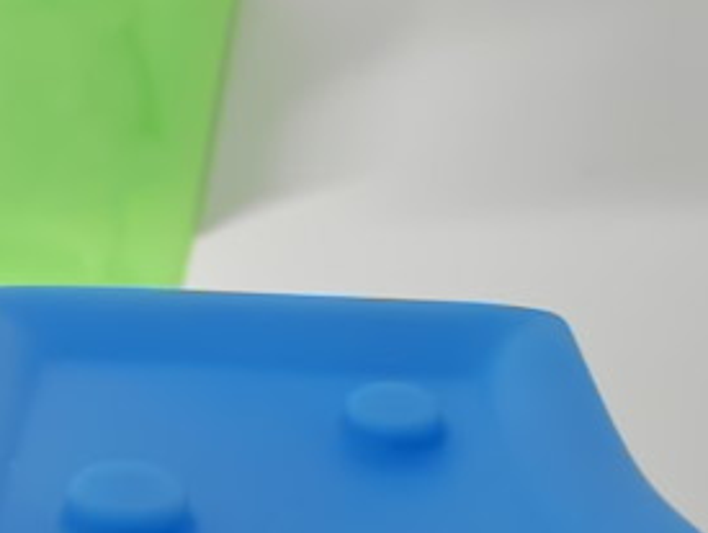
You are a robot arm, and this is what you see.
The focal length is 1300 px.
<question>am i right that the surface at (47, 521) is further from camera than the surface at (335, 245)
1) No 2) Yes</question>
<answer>1</answer>
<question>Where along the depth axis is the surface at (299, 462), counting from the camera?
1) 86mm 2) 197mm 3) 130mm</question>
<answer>1</answer>
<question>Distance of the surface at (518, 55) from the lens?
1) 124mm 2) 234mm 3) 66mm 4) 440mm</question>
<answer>2</answer>
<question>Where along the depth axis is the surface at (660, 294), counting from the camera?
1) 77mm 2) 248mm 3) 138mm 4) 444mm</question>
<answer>2</answer>
